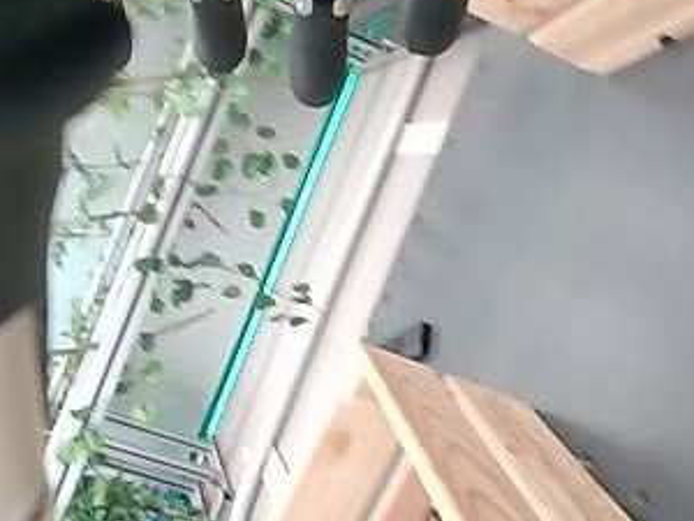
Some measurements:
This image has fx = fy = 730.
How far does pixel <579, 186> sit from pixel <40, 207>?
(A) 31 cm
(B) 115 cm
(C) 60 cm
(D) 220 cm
(C)
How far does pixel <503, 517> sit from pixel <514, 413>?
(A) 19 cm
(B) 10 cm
(A)
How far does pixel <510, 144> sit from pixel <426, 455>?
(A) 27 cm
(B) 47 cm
(B)
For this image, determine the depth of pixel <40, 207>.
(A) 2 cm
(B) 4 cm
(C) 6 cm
(C)
